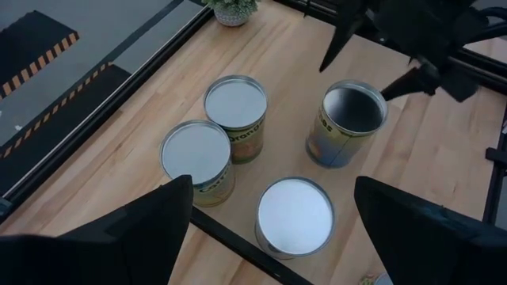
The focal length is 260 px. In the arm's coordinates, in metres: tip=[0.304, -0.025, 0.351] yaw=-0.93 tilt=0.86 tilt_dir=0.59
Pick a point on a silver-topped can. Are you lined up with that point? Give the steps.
Silver-topped can: at (351, 118)
Going straight down, the gripper lands at: (254, 248)
Offset right in the picture ≈ 0.098 m
Offset up in the picture ≈ 0.119 m
Picture right, in the arm's axes = (cos(yaw), sin(yaw)) = (cos(-0.93), sin(-0.93)) = (0.598, -0.802)
Picture up, in the arm's axes = (-sin(yaw), cos(yaw)) = (0.802, 0.598)
Move = offset right * picture right + offset up * picture up = 0.098 * (0.598, -0.802) + 0.119 * (0.802, 0.598) = (0.154, -0.007) m
Target = tip + move = (0.304, -0.025) + (0.154, -0.007) = (0.458, -0.032) m
Length of the move = sqrt(0.154^2 + (-0.007)^2) = 0.154 m
Lined up (within 0.02 m)? 0.154 >= 0.02, so no
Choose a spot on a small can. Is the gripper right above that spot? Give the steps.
Small can: at (234, 97)
Going straight down, the gripper lands at: (254, 248)
Offset right in the picture ≈ -0.026 m
Offset up in the picture ≈ 0.141 m
Picture right, in the arm's axes = (cos(yaw), sin(yaw)) = (cos(-0.93), sin(-0.93)) = (0.598, -0.802)
Picture up, in the arm's axes = (-sin(yaw), cos(yaw)) = (0.802, 0.598)
Move = offset right * picture right + offset up * picture up = -0.026 * (0.598, -0.802) + 0.141 * (0.802, 0.598) = (0.098, 0.105) m
Target = tip + move = (0.304, -0.025) + (0.098, 0.105) = (0.402, 0.080) m
Length of the move = sqrt(0.098^2 + 0.105^2) = 0.144 m
Lined up (within 0.02 m)? 0.144 >= 0.02, so no
